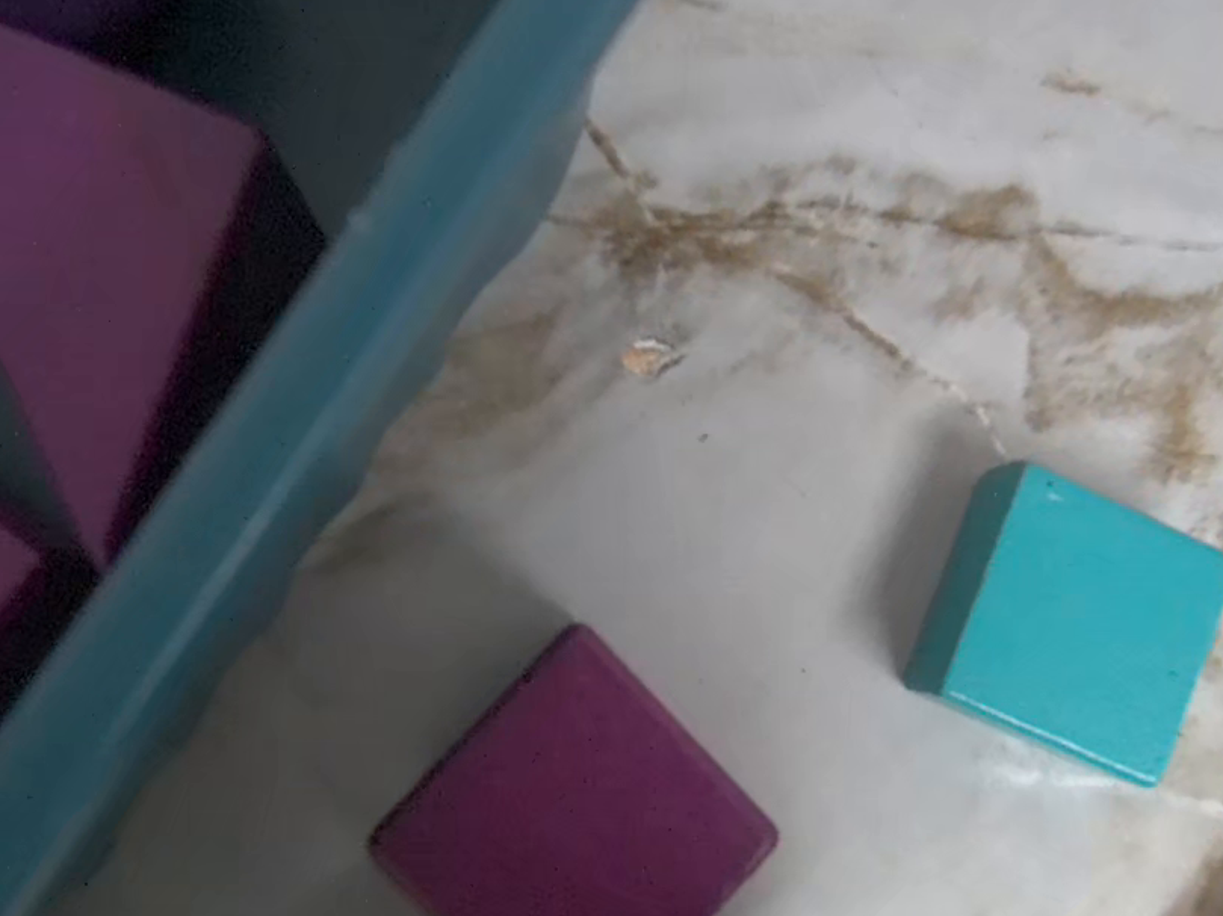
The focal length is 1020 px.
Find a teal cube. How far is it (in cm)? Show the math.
Location: (1071, 623)
Endpoints: (1025, 734), (1123, 505)
Size in the image = √((1123 - 1025)² + (734 - 505)²) = 249 px
Actual size ≈ 2.8 cm
Distance = focal length · actual size / size in the image = 1020 · 2.8 / 249 = 11.5 cm
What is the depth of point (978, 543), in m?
0.123
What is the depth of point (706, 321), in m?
0.127
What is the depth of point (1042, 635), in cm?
11.8
